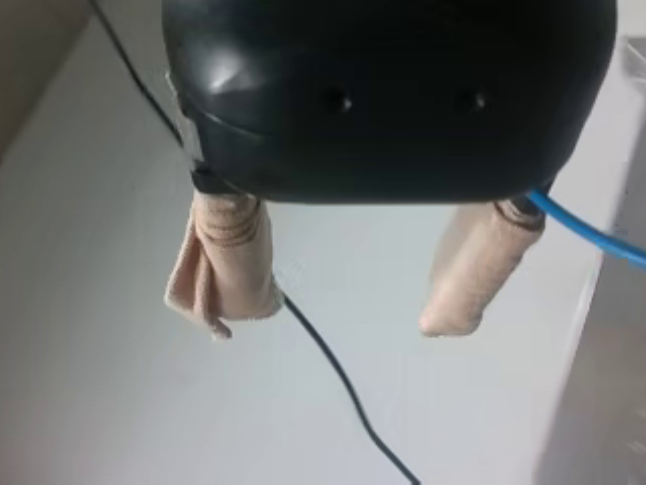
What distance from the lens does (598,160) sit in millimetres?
451

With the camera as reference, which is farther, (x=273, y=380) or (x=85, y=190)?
(x=85, y=190)

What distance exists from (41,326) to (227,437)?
72.8cm

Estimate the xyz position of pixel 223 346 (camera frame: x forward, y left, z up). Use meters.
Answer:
(1.342, 0.220, -0.229)

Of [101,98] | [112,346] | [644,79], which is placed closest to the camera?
[644,79]

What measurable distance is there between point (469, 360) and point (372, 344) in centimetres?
19.3

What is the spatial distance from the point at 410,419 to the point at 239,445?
0.364m

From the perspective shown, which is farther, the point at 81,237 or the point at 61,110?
the point at 61,110

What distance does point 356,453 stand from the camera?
3.598 feet

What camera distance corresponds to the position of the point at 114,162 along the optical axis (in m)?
1.872

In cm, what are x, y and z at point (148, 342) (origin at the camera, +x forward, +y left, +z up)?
(144.9, 41.5, -23.7)

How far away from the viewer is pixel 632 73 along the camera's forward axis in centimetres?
47.6

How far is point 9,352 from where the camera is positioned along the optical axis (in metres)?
1.657

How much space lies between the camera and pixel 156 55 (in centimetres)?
204.4

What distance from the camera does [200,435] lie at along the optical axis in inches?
49.62

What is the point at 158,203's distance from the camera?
1.686 meters

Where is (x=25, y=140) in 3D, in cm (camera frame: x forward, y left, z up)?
(216.4, 104.3, 35.7)

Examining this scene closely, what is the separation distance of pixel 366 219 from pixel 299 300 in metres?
0.224

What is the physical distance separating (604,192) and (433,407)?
702 mm

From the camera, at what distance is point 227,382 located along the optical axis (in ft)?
4.236

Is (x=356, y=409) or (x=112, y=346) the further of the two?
(x=112, y=346)

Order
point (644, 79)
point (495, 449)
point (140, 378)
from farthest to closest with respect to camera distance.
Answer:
point (140, 378) → point (495, 449) → point (644, 79)

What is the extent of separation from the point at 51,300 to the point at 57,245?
0.187 metres
